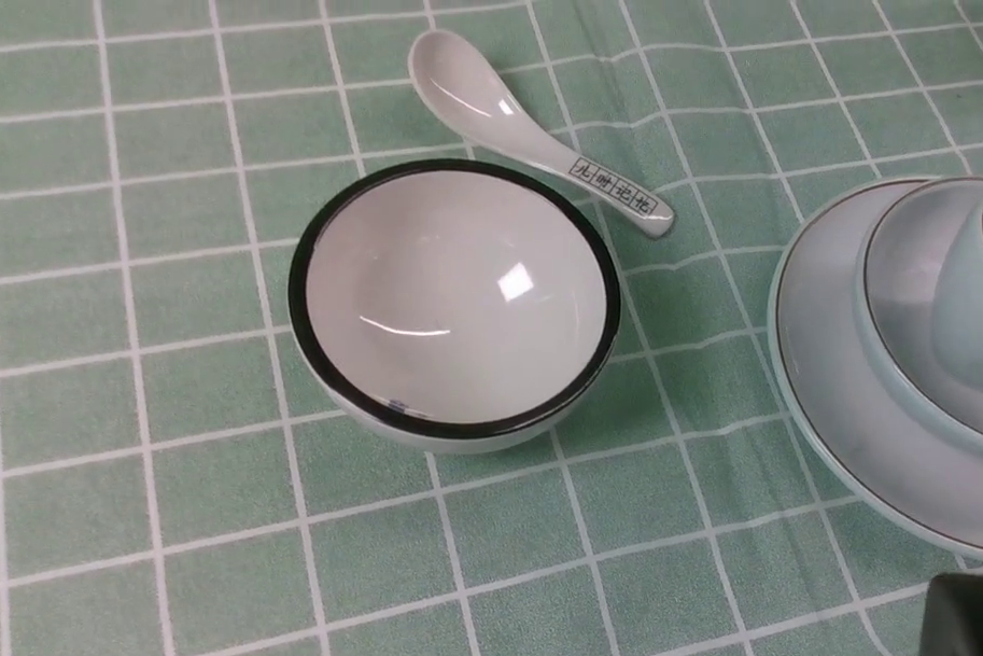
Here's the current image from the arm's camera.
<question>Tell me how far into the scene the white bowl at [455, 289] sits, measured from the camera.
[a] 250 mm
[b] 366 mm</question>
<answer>b</answer>
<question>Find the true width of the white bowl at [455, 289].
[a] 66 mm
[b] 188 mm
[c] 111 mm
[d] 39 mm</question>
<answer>c</answer>
